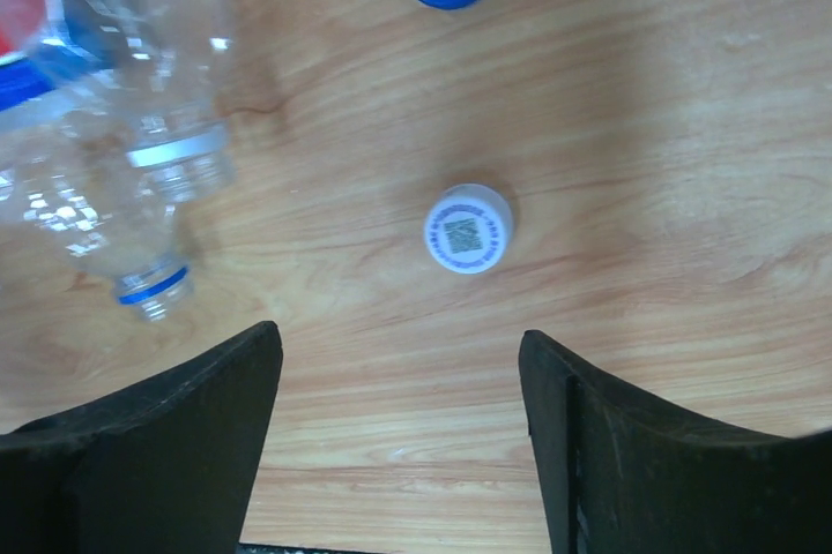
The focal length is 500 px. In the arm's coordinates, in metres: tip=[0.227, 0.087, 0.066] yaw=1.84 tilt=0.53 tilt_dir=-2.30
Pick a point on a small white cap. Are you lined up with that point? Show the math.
Small white cap: at (468, 227)
Going straight down, the gripper lands at: (443, 267)
Error right in the picture ≈ 0.012 m
Error up in the picture ≈ 0.023 m
Picture right, in the arm's axes = (cos(yaw), sin(yaw)) = (cos(1.84), sin(1.84)) = (-0.266, 0.964)
Picture up, in the arm's axes = (-sin(yaw), cos(yaw)) = (-0.964, -0.266)
Move = error right × picture right + error up × picture up = 0.012 × (-0.266, 0.964) + 0.023 × (-0.964, -0.266) = (-0.025, 0.005) m
Target = tip + move = (0.227, 0.087) + (-0.025, 0.005) = (0.202, 0.092) m
Length of the move = √((-0.025)² + 0.005²) = 0.025 m
Lined up (within 0.02 m)? 0.025 ≥ 0.02, so no
